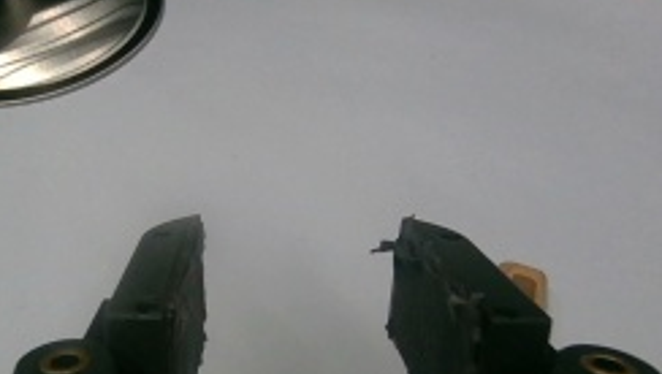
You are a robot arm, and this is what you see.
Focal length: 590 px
Quick one: depth of the surface at (191,55)?

28.7 centimetres

Quick one: depth of the surface at (134,25)?

29.1 centimetres

Quick one: depth of the surface at (85,201)?

22.2 centimetres

Quick one: depth of the surface at (348,310)?

20.2 centimetres

Quick one: depth of the surface at (644,291)?

22.0 centimetres

Quick one: depth of the surface at (169,44)?

29.1 centimetres

